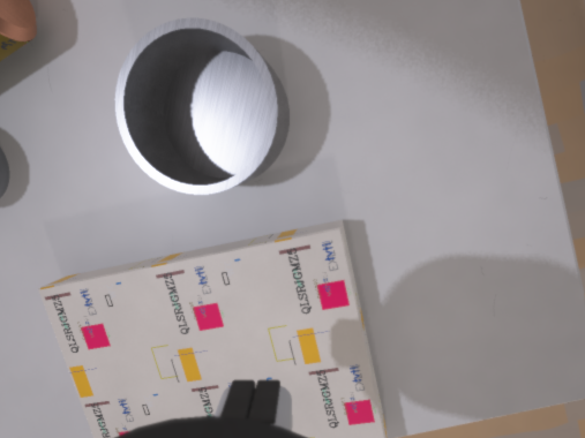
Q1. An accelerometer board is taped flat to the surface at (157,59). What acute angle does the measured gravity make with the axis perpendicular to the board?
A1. ~89 degrees

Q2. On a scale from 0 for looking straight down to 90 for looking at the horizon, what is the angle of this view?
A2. ~13 degrees

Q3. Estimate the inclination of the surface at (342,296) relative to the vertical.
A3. ~90 degrees

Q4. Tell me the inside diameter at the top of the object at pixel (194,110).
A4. ~6.6cm

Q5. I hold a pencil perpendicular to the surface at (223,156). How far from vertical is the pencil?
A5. ~0 degrees

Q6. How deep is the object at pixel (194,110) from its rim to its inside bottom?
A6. ~3.8cm

